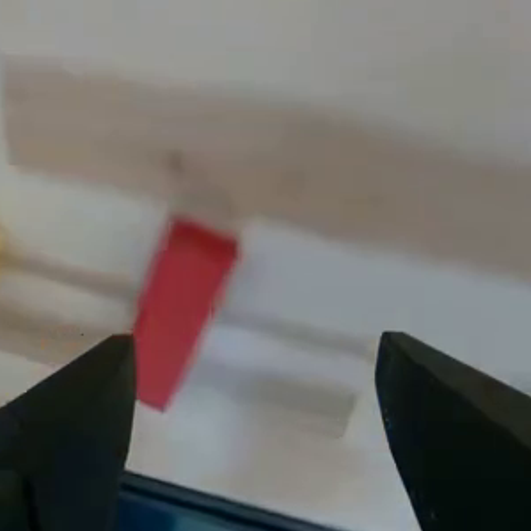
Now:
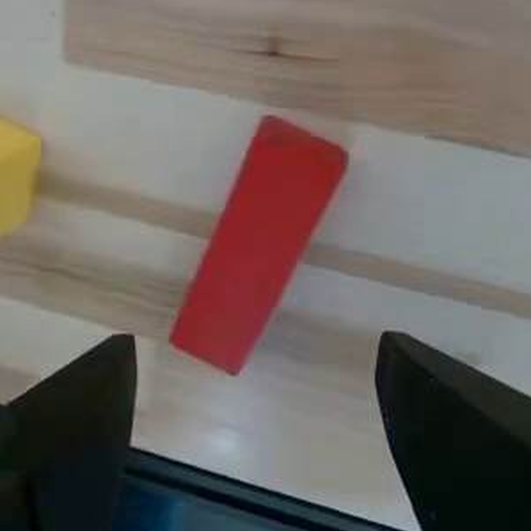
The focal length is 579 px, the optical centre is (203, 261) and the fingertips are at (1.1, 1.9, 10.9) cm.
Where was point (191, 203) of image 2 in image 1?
[118, 276]
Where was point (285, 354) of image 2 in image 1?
[205, 391]
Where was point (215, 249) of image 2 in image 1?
[142, 311]
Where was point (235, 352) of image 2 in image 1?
[163, 392]
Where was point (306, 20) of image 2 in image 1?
[198, 144]
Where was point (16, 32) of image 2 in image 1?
out of view
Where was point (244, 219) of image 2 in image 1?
[163, 289]
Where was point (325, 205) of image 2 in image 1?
[225, 280]
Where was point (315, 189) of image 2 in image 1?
[215, 268]
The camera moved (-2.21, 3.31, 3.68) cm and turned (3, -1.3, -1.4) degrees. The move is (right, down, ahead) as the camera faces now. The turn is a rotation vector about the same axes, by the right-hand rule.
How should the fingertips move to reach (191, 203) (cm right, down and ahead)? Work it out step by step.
In image 1: (118, 276)
Lens distortion: small
Corrected for the turn = (118, 276) rotated by (-3, 1.3, 1.4) degrees = (130, 304)
Parallax in y = 304 − 203 = 101 px
Pixels from centre = 304 − 261 = 43 px
Depth = (focal length × move down − pixels from centre × move ahead) ÷ parallax = (579 × 3.31 − 43 × 3.68) ÷ 101 = (1916.49 − 158.24) ÷ 101 = 1758.25 ÷ 101 = 17.4 cm
Right of the camera = (x − centre x) × depth ÷ focal length = (191 − 203) × 17.4 ÷ 579 = -0.4 cm
Down from the camera = (y − centre y) × depth ÷ focal length = (203 − 261) × 17.4 ÷ 579 = -1.7 cm
From the fingertips = (right, down, depth) − fingertips = (-0.4, -1.7, 17.4) − (1.1, 1.9, 10.9) = (-1.5, -3.6, 6.5) cm
If I closed now, would that point be between the fingertips? no
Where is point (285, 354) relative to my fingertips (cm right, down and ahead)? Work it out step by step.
In image 1: (205, 391)
Lens distortion: small
Corrected for the turn = (205, 391) rotated by (-3, 1.3, 1.4) degrees = (215, 423)
Parallax in x = 215 − 285 = -70 px
Pixels from centre = 215 − 203 = 12 px
Depth = (focal length × move right − pixels from centre × move ahead) ÷ parallax = (579 × (-2.21) − 12 × 3.68) ÷ (-70) = (-1279.59 − 44.16) ÷ (-70) = -1323.75 ÷ (-70) = 18.9 cm
Right of the camera = (x − centre x) × depth ÷ focal length = (285 − 203) × 18.9 ÷ 579 = 2.7 cm
Down from the camera = (y − centre y) × depth ÷ focal length = (354 − 261) × 18.9 ÷ 579 = 3.0 cm
From the fingertips = (right, down, depth) − fingertips = (2.7, 3.0, 18.9) − (1.1, 1.9, 10.9) = (1.6, 1.1, 8.0) cm
If I closed now, would that point be between the fingertips? no
